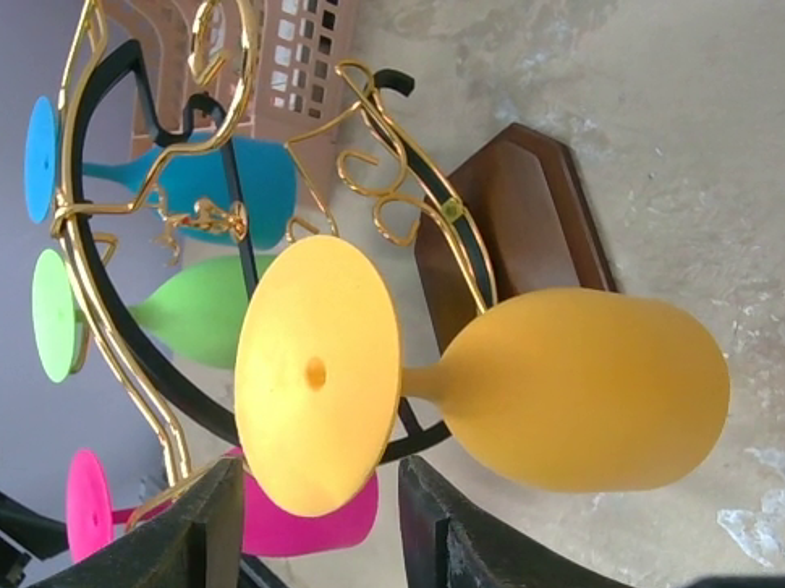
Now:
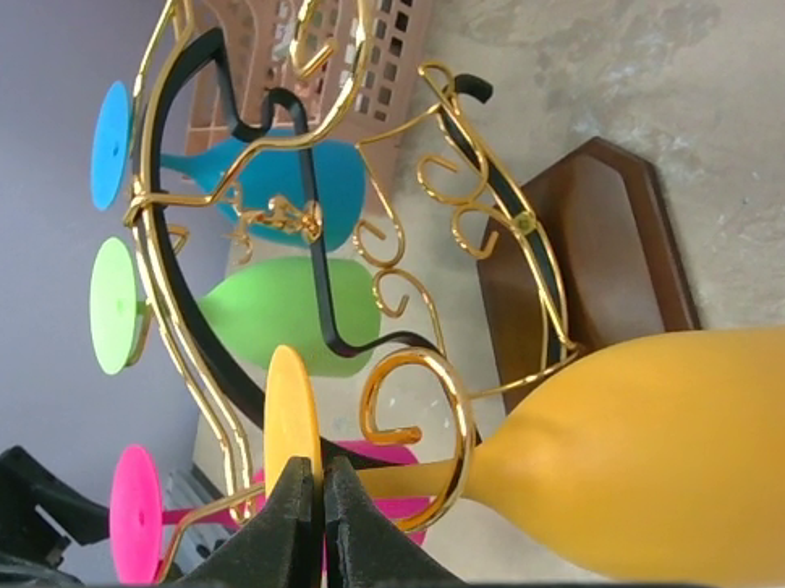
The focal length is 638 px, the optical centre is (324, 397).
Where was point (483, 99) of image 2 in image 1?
[406, 92]
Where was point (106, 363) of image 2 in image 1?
[52, 373]
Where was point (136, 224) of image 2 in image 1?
[62, 234]
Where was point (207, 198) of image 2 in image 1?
[129, 205]
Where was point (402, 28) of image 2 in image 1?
[329, 26]
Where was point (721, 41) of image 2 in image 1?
[619, 26]
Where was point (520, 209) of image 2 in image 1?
[447, 197]
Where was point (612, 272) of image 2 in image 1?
[536, 252]
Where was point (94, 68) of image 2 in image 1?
[31, 81]
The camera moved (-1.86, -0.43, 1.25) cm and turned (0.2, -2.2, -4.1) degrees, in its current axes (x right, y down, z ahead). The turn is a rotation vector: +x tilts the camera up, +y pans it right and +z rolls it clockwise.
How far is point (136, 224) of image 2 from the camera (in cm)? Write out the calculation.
In image 1: (62, 234)
Lens distortion: small
Without the rotation = (62, 234) rotated by (-0.2, 2.2, 4.1) degrees = (102, 222)
Disparity in x = 102 - 136 = -34 px
Pixels from centre = 102 - 324 = -222 px
Depth = (focal length * move right - pixels from centre * move ahead) / disparity = (638 * (-1.86) - (-222) * 1.25) / (-34) = (-1186.68 - (-277.5)) / (-34) = -909.18 / (-34) = 26.7 cm
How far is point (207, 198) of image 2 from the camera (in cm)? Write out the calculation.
In image 1: (129, 205)
Lens distortion: small
Without the rotation = (129, 205) rotated by (-0.2, 2.2, 4.1) degrees = (170, 197)
Disparity in x = 170 - 207 = -37 px
Pixels from centre = 170 - 324 = -154 px
Depth = (focal length * move right - pixels from centre * move ahead) / disparity = (638 * (-1.86) - (-154) * 1.25) / (-37) = (-1186.68 - (-192.5)) / (-37) = -994.18 / (-37) = 26.9 cm
